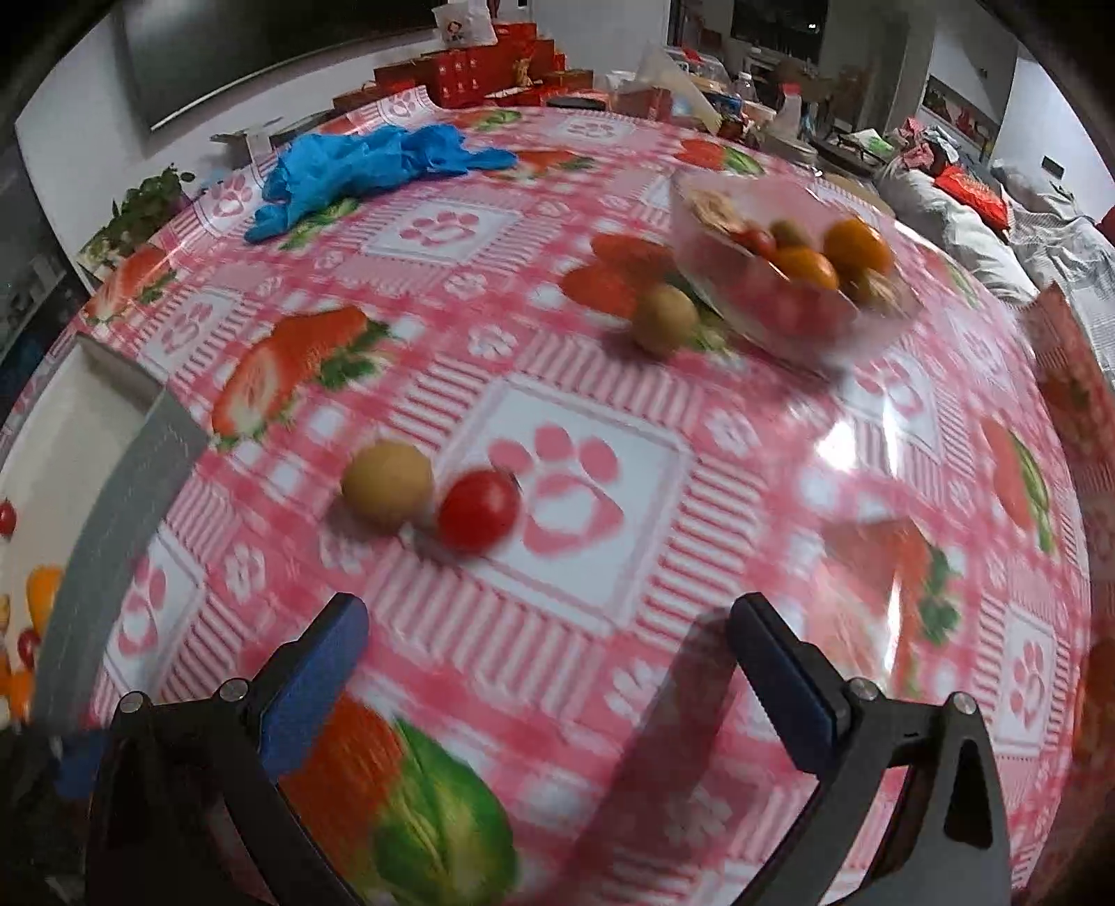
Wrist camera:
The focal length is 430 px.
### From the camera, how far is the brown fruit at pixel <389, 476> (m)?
approx. 0.110 metres

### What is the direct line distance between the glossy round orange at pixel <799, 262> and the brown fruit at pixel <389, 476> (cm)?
approx. 18.0 centimetres

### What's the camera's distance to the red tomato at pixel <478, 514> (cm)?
approx. 10.8 centimetres

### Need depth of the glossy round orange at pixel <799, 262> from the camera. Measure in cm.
approx. 14.3 centimetres

